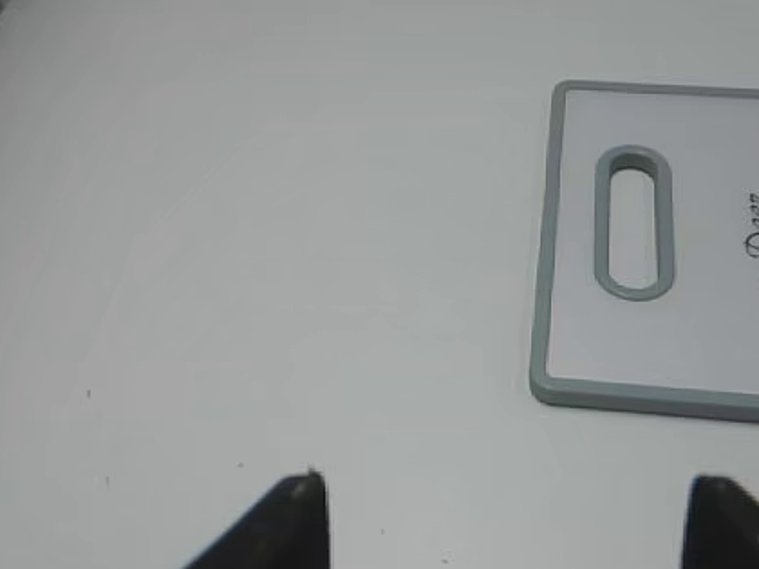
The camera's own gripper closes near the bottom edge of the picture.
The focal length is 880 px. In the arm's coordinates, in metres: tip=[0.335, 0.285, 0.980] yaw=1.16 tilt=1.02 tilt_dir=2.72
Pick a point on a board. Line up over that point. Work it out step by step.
Board: at (718, 389)
Where the gripper would land: below the image
Offset right in the image ≈ 0.105 m
Offset up in the image ≈ 0.169 m
Image right, in the arm's axes = (cos(yaw), sin(yaw)) = (cos(1.16), sin(1.16)) = (0.399, 0.917)
Image up, in the arm's axes = (-sin(yaw), cos(yaw)) = (-0.917, 0.399)
Move = offset right · image right + offset up · image up = 0.105 · (0.399, 0.917) + 0.169 · (-0.917, 0.399) = (-0.113, 0.164) m
New position = tip + move = (0.335, 0.285) + (-0.113, 0.164) = (0.222, 0.449) m
Length of the move = √((-0.113)² + 0.164²) = 0.199 m
Lined up to begin with (within 0.02 m)? 0.199 ≥ 0.02, so no
